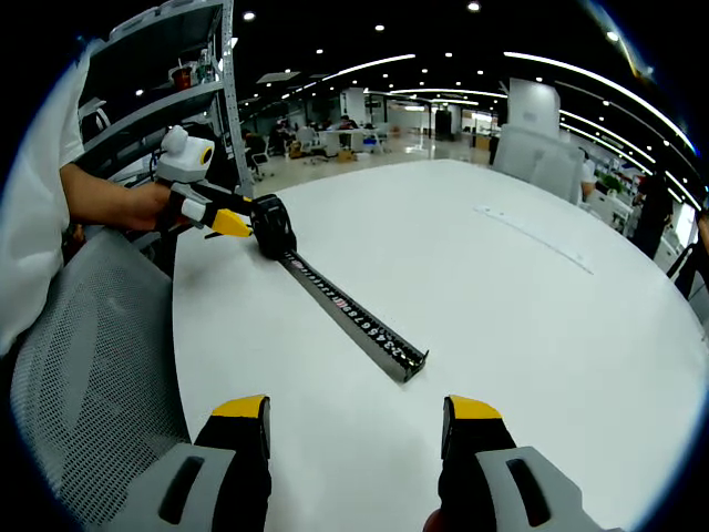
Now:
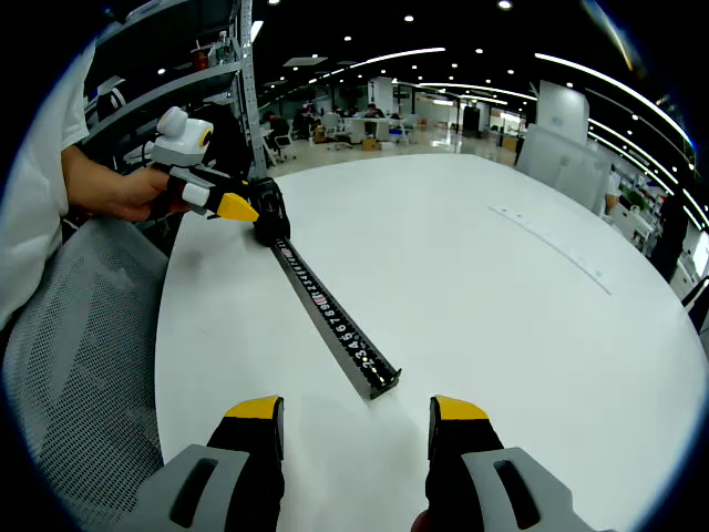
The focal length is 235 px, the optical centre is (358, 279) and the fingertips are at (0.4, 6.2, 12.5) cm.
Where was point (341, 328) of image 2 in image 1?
[366, 325]
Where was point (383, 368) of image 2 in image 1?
[411, 353]
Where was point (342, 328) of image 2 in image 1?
[367, 325]
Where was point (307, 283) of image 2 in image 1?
[325, 289]
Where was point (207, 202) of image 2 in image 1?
[203, 218]
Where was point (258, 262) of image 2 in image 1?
[268, 274]
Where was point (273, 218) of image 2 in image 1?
[279, 233]
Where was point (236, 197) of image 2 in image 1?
[231, 214]
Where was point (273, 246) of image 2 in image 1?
[281, 259]
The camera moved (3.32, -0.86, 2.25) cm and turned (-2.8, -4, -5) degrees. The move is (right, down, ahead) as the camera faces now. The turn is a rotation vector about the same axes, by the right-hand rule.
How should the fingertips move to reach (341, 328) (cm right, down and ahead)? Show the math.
In image 1: (366, 325)
Lens distortion: small
Without the rotation = (366, 325) rotated by (2.8, 4, 5) degrees = (379, 315)
Shift in x = 379 - 341 = 38 px
Pixels from centre = 379 - 358 = 21 px
Depth = (focal length × move right - pixels from centre × move ahead) / shift = (235 × 3.32 - 21 × 2.25) / 38 = (780.2 - 47.25) / 38 = 732.95 / 38 = 19.3 cm
Right of the camera = (x - centre x) × depth / focal length = (341 - 358) × 19.3 / 235 = -1.4 cm
Down from the camera = (y - centre y) × depth / focal length = (328 - 279) × 19.3 / 235 = 4.0 cm
Offset = (right, down, depth) - fingertips = (-1.4, 4.0, 19.3) - (0.4, 6.2, 12.5) = (-1.8, -2.2, 6.8) cm
Is that point where the fingertips would close? no
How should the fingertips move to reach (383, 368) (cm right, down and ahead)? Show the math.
In image 1: (411, 353)
Lens distortion: small
Without the rotation = (411, 353) rotated by (2.8, 4, 5) degrees = (421, 347)
Shift in x = 421 - 383 = 38 px
Pixels from centre = 421 - 358 = 63 px
Depth = (focal length × move right - pixels from centre × move ahead) / shift = (235 × 3.32 - 63 × 2.25) / 38 = (780.2 - 141.75) / 38 = 638.45 / 38 = 16.8 cm
Right of the camera ≈ 1.9 cm
Down from the camera ≈ 6.7 cm
Offset = (right, down, depth) - fingertips = (1.9, 6.7, 16.8) - (0.4, 6.2, 12.5) = (1.5, 0.5, 4.3) cm
Is that point where the fingertips would close? no
